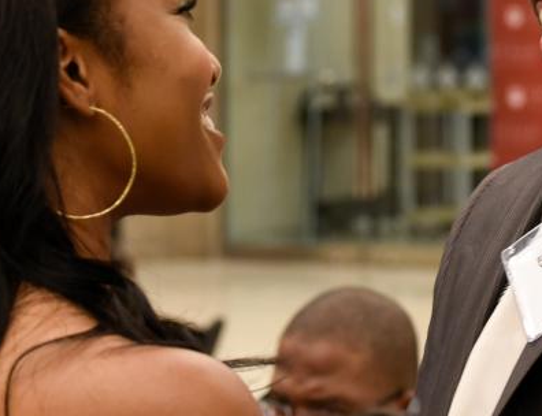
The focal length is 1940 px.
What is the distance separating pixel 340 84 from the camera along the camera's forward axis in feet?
45.2

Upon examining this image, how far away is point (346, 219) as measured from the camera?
13.8m

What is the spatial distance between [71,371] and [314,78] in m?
12.3

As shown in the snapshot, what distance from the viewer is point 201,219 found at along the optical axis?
14.3 m

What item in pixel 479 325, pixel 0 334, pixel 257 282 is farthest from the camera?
pixel 257 282

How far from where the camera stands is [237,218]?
1434 centimetres

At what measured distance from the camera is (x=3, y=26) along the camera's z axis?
1.76m

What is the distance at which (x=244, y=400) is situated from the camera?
172 cm

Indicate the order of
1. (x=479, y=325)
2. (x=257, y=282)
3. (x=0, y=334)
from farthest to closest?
(x=257, y=282), (x=479, y=325), (x=0, y=334)

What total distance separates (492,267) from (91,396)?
0.84m

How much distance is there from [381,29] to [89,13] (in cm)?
1182

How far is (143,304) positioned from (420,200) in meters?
11.6

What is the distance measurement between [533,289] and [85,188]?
58 cm

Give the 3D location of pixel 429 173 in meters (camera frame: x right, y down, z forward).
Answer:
(1.10, -0.24, 13.43)

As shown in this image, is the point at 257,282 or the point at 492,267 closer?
the point at 492,267

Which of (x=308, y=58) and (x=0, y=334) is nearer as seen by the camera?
(x=0, y=334)

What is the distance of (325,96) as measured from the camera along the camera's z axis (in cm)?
1389

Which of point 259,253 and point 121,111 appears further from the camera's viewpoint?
point 259,253

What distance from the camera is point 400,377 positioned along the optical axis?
4.08 meters

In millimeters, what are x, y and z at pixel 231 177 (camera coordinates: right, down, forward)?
(-276, -219, 13834)

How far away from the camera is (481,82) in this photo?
42.9 ft

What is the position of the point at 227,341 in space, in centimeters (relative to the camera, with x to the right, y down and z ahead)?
(-21, 65, 954)

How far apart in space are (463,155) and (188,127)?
11.4 metres
